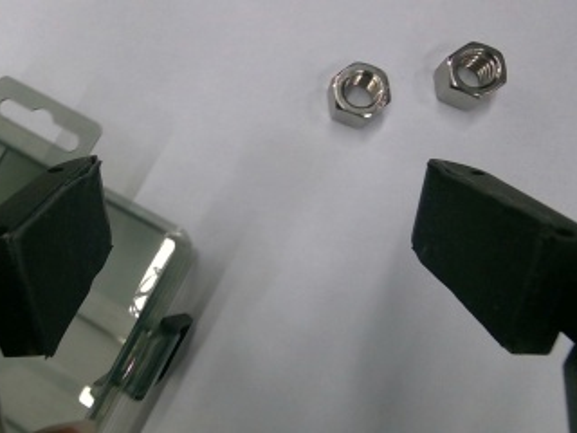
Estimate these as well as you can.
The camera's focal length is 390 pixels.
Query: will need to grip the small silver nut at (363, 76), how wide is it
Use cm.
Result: 2.2
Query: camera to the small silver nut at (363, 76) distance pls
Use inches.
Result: 5.9
